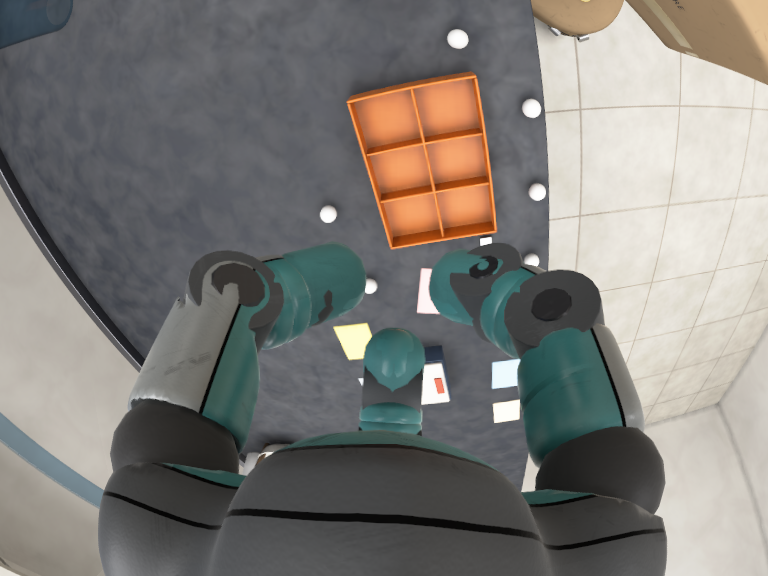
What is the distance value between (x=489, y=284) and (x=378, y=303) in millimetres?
506

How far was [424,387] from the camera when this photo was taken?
67.5 centimetres

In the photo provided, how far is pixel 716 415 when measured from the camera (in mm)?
2295

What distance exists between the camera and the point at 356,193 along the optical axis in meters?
0.474

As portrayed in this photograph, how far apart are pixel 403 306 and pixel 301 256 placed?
1.653 ft

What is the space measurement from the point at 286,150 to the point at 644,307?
6.486ft

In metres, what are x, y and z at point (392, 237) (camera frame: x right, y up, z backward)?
(0.011, 0.068, -0.502)

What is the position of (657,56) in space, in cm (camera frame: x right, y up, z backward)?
(97.0, 82.1, -91.3)

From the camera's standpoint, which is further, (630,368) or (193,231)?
(630,368)

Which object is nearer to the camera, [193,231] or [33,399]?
[193,231]

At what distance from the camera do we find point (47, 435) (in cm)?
133.1

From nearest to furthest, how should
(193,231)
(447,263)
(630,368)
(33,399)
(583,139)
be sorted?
(447,263), (193,231), (583,139), (33,399), (630,368)

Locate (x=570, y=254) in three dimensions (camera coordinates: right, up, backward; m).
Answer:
(0.815, 0.146, -1.512)

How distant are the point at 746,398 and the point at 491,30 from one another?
3.427 m

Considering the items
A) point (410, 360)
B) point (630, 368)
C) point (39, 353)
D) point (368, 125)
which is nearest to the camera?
point (410, 360)

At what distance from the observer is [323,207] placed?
480 millimetres

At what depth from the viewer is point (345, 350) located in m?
0.676

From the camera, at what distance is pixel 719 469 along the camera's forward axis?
1.960 m

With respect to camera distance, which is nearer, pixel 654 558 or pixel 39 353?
pixel 654 558

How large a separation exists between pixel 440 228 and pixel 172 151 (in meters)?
0.378

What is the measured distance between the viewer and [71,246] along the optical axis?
55.5cm

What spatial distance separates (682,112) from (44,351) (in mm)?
3176

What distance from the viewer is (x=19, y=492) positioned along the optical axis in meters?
1.042
